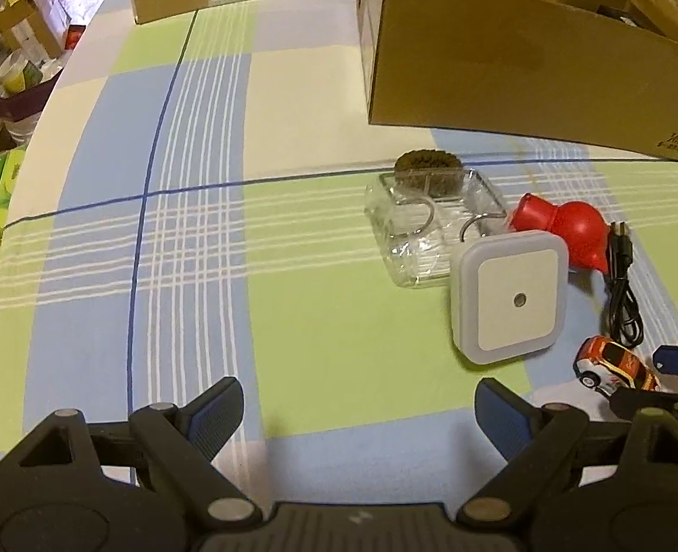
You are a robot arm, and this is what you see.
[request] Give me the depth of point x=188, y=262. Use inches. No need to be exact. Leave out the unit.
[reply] 10
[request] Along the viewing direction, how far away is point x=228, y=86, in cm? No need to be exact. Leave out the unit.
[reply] 34
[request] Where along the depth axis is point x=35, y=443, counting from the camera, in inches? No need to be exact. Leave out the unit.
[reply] 3
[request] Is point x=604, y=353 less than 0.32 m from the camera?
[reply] Yes
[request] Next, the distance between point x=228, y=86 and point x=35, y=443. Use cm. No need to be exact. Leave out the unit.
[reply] 34
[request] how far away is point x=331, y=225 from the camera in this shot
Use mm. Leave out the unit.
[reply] 273
